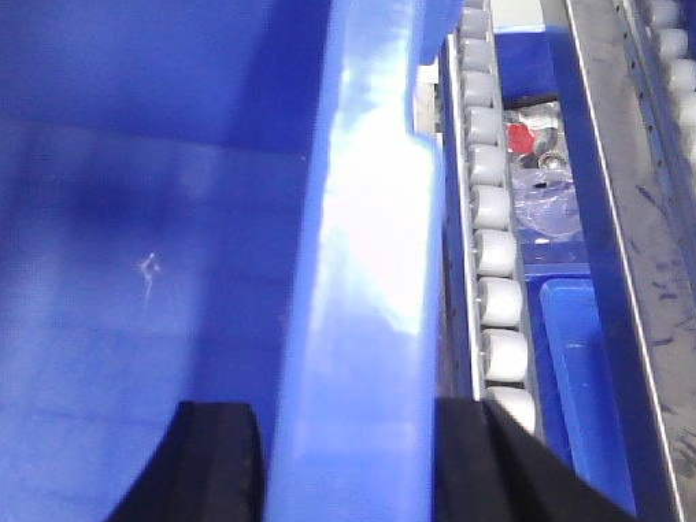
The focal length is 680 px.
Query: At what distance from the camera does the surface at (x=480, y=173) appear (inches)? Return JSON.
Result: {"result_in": 18.6}
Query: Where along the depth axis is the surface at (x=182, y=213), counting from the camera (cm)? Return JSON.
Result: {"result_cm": 29.0}
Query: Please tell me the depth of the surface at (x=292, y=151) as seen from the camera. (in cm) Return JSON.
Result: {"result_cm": 31.2}
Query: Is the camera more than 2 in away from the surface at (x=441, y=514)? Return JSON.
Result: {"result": true}
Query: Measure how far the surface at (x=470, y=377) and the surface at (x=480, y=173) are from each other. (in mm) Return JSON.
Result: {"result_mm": 152}
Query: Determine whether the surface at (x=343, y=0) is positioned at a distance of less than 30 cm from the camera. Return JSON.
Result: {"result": true}
